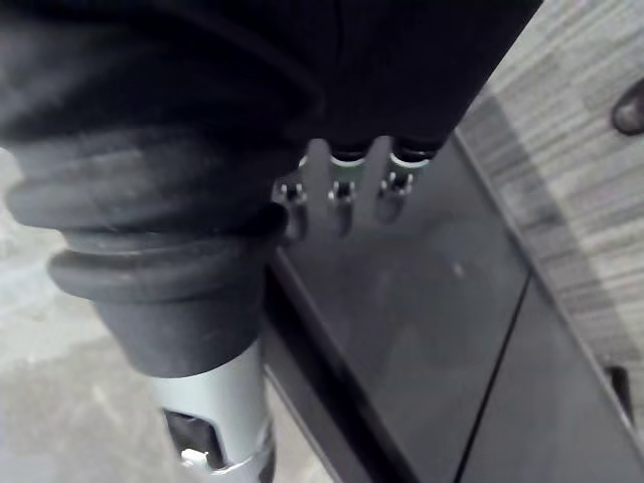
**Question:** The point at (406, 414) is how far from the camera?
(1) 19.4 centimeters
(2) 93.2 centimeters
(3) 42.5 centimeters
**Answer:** 1

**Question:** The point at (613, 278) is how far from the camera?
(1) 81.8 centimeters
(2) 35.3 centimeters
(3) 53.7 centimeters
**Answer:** 3

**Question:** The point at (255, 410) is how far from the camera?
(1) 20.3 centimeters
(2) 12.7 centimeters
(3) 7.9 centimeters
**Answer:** 3

